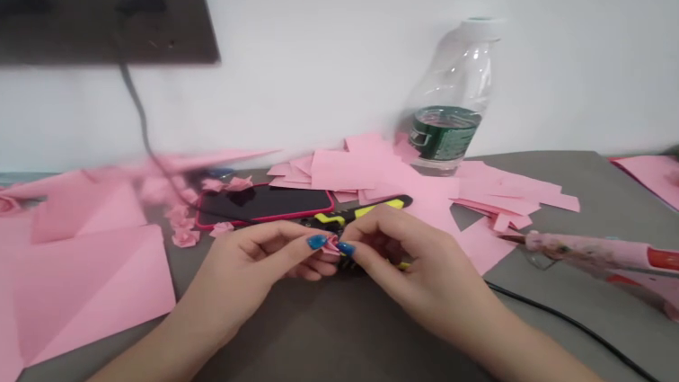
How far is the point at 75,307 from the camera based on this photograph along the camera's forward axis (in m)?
0.210

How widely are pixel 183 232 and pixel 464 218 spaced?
11.38 inches

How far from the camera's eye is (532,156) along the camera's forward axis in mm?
418

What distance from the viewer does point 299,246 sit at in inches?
7.91

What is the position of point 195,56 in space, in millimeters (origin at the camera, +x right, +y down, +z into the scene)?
(-125, -155, 215)

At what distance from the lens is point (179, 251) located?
257 millimetres

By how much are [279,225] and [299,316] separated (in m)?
0.098

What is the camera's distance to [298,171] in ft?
1.150

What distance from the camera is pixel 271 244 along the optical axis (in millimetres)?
225

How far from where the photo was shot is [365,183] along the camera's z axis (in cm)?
33.6

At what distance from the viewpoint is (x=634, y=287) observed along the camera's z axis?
0.914ft

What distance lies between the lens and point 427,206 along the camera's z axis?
1.086 ft

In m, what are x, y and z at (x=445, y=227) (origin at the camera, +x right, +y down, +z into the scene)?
(0.106, 0.049, 0.315)

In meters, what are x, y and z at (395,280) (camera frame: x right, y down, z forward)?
(0.034, 0.075, 0.194)
